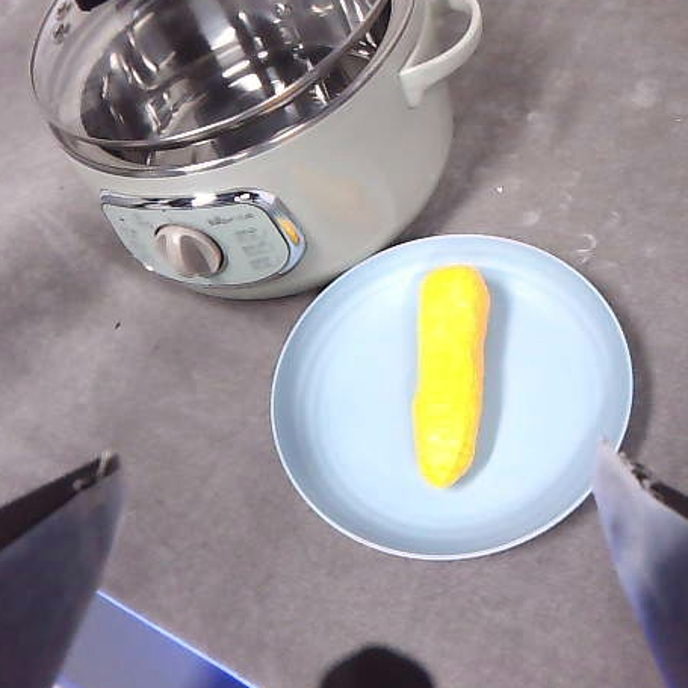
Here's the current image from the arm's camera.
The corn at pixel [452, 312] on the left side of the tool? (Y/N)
N
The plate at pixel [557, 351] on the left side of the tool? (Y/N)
N
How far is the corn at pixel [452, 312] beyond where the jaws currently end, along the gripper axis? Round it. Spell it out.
ten inches
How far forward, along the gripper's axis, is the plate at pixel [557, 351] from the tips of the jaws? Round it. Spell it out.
ten inches
